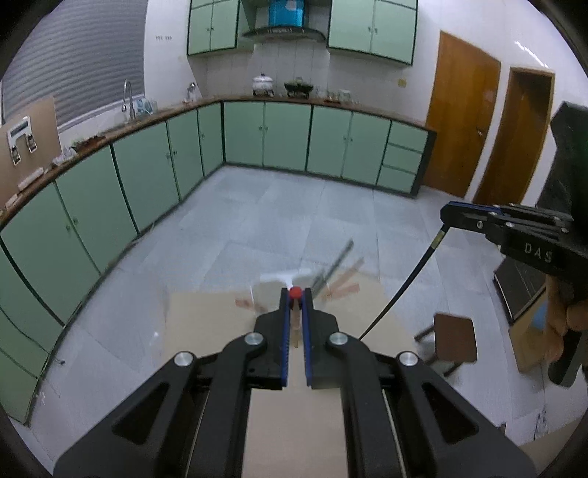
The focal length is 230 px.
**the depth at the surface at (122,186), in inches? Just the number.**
43.6

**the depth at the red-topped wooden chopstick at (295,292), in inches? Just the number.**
4.6

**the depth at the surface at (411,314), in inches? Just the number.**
44.0

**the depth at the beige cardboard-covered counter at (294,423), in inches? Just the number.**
13.0

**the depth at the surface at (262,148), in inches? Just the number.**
86.7

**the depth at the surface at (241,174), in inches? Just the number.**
88.0

